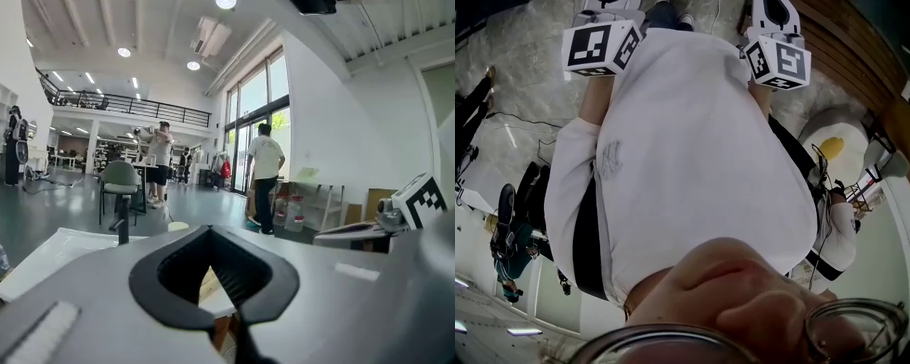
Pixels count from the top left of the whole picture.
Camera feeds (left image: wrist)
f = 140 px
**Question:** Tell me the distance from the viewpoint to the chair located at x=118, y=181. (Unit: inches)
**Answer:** 51.1 in

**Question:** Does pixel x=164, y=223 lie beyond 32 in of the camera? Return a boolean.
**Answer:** true

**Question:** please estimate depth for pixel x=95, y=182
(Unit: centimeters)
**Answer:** 318.9 cm

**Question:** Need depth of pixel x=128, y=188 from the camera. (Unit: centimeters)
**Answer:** 154.3 cm

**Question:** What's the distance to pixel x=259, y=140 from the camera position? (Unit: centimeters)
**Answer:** 191.9 cm

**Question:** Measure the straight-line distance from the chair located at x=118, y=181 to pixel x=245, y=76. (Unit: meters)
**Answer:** 5.625 m

